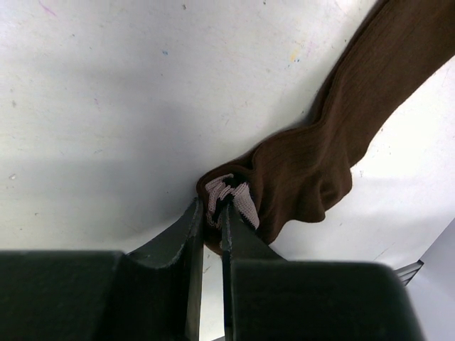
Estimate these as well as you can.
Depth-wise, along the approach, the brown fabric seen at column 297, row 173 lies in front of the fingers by 3.0 centimeters.
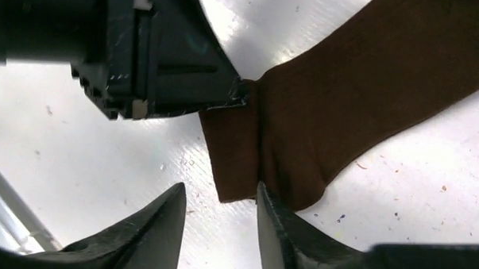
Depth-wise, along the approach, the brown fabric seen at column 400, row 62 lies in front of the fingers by 8.8 centimeters.
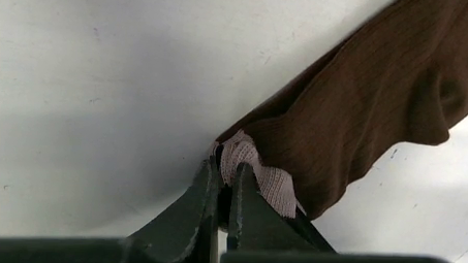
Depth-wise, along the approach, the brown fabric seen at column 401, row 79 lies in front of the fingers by 4.9 centimeters.
